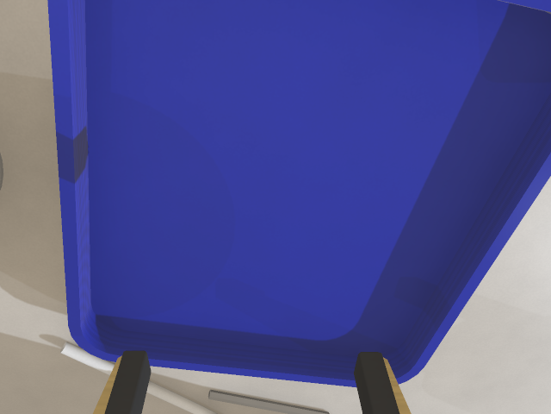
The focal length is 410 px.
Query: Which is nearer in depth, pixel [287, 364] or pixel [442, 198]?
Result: pixel [442, 198]
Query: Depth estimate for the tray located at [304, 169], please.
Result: 136 mm
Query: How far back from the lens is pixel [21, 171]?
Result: 132 mm
